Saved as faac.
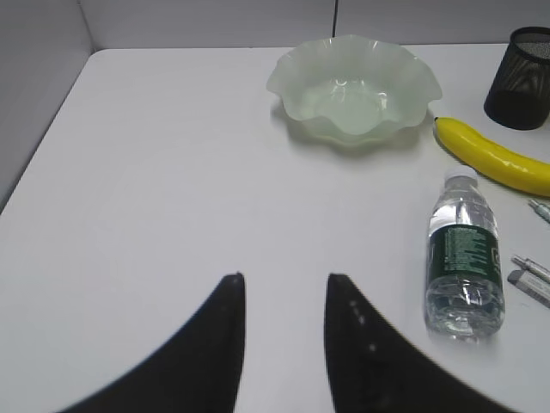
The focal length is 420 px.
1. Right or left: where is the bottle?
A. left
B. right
B
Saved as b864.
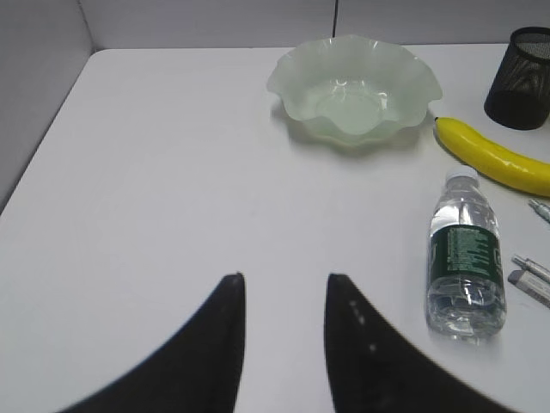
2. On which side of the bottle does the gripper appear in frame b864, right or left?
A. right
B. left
B
